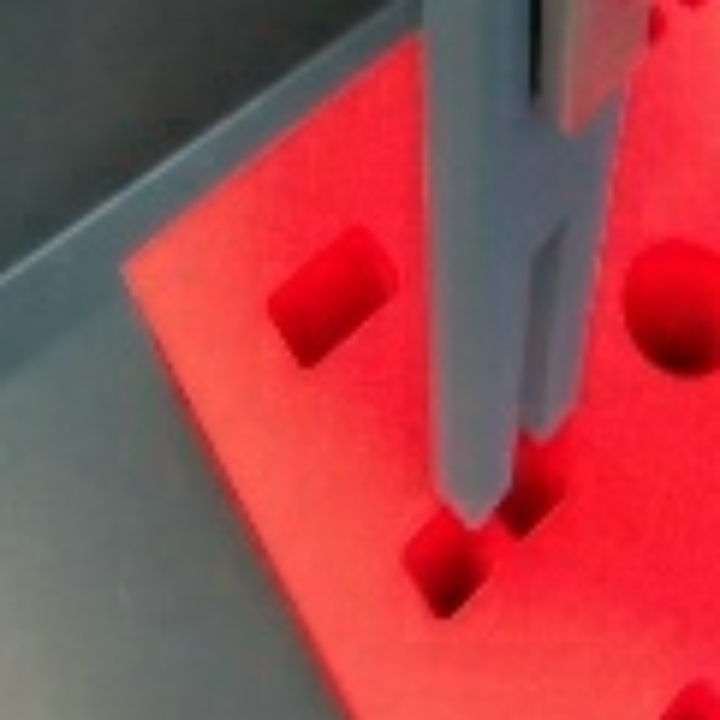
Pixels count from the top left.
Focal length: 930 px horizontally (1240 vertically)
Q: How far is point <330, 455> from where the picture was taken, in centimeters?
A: 25.6
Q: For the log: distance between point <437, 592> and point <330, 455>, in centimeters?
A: 4.0
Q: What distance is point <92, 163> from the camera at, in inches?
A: 14.0
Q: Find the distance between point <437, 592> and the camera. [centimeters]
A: 25.8
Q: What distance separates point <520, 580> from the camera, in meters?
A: 0.236
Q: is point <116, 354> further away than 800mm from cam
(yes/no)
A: No.
